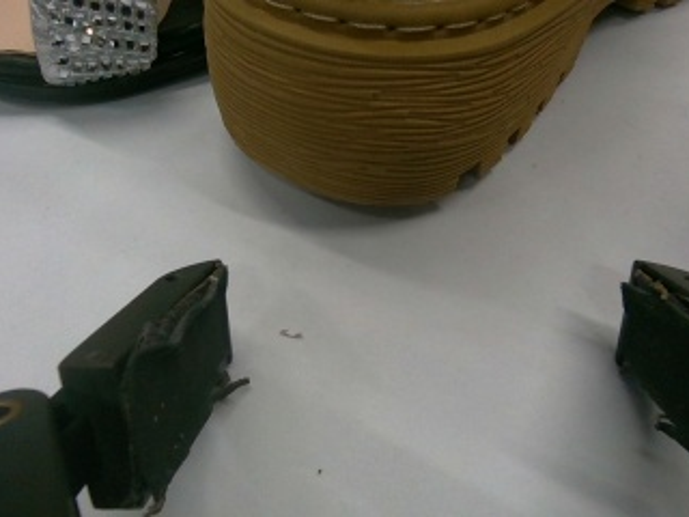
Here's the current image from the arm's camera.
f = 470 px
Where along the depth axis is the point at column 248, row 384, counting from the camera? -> approx. 10.2 centimeters
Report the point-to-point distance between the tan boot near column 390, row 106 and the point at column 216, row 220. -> approx. 5.9 centimeters
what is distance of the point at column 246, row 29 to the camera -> approx. 9.4 centimeters
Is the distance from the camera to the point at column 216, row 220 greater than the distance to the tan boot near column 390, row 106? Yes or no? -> yes
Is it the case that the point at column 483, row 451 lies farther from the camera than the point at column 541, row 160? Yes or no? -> no
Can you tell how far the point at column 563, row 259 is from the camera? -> approx. 11.3 centimeters
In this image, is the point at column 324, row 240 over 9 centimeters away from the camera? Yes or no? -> yes
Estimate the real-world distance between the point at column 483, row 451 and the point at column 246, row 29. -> approx. 9.6 centimeters
